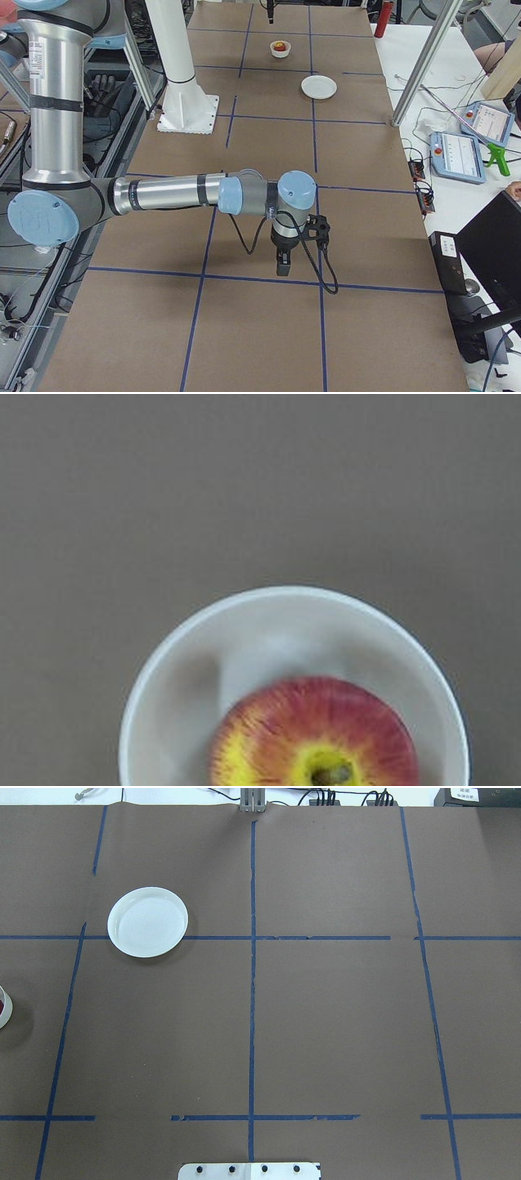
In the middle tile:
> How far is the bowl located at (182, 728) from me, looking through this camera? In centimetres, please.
27.4
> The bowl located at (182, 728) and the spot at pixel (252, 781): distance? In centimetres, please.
3.2
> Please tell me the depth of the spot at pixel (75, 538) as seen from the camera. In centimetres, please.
28.1
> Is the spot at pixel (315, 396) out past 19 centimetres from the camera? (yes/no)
Yes.
